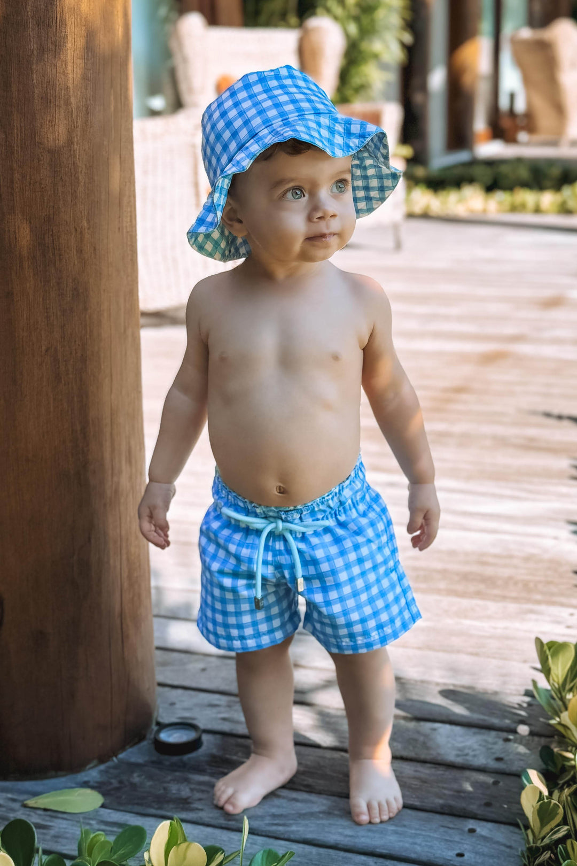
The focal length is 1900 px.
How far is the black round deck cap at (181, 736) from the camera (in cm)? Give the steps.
Edges: (153, 738), (202, 738)
True span: about 5.8 cm
Apparent span = 202 - 153 = 49 px
Distance from the camera = focal length * true span / apparent span = 1900 * 5.8 / 49 = 224.9 cm
